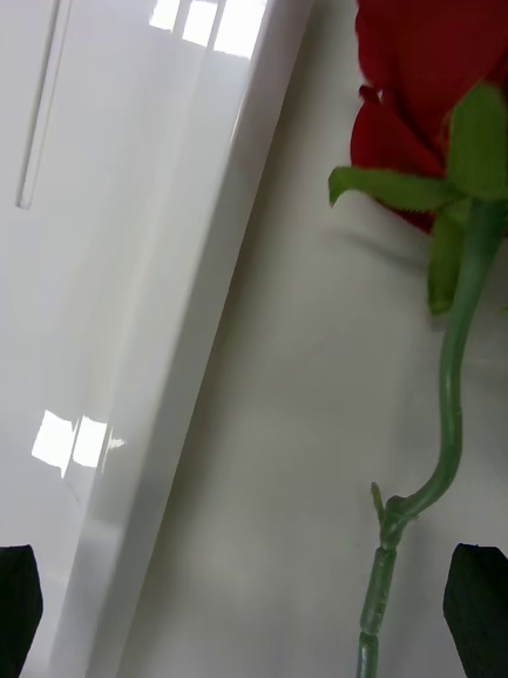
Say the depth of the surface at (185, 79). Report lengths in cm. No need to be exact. Its depth is about 14 cm.
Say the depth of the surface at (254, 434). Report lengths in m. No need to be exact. Depth: 0.16 m.
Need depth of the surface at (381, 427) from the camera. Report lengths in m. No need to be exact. Its depth is about 0.15 m.
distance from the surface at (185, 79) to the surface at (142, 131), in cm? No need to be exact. Close to 2 cm.
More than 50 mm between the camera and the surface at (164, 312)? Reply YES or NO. YES
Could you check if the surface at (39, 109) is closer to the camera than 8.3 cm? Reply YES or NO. NO
